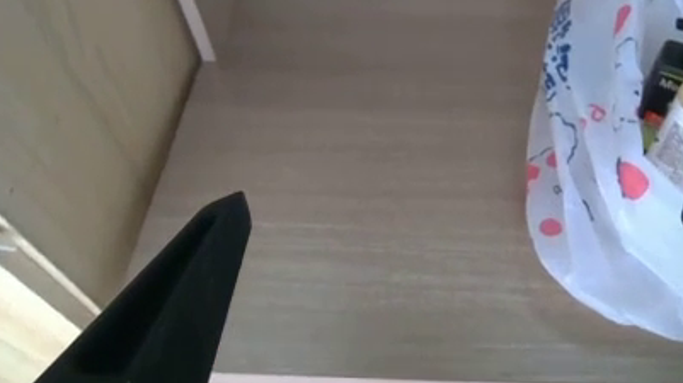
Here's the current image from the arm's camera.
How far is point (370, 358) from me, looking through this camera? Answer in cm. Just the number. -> 40.7
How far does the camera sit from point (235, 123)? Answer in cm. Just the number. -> 55.9
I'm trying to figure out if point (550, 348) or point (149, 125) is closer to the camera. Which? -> point (550, 348)
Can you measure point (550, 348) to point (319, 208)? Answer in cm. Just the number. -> 22.1
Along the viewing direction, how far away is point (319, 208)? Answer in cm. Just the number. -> 49.2
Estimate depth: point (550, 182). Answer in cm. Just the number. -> 43.9
